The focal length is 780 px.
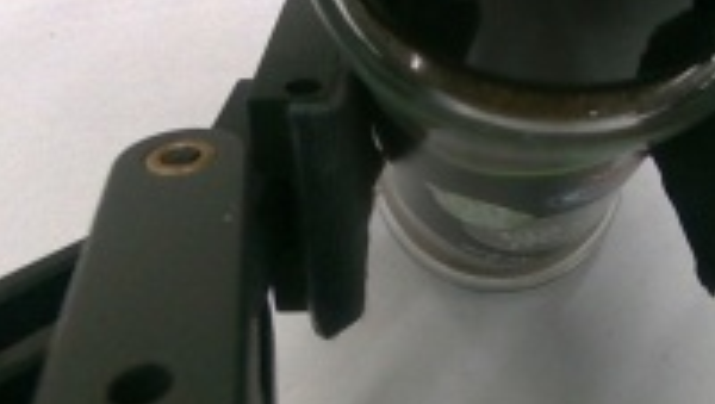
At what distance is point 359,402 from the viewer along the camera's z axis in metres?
0.129

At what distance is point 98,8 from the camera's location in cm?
15.4

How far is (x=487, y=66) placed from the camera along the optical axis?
0.164 ft

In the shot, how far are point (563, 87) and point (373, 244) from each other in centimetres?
8.6

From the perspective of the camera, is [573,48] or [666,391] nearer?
[573,48]

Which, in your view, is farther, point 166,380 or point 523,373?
point 523,373

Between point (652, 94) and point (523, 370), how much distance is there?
0.083m

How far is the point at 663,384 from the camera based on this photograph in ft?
0.406

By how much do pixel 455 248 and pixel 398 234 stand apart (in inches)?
1.05

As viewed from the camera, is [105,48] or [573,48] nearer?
[573,48]

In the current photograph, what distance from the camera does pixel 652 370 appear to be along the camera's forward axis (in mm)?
124

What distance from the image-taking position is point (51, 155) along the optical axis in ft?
0.482

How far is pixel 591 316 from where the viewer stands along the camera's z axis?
0.128 meters

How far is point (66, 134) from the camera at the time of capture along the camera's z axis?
14.8cm

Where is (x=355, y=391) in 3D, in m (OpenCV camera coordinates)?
(0.000, 0.030, 0.129)

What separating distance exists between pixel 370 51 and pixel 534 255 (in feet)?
0.170

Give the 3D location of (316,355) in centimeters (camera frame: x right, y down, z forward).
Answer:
(-0.6, 2.5, 13.2)
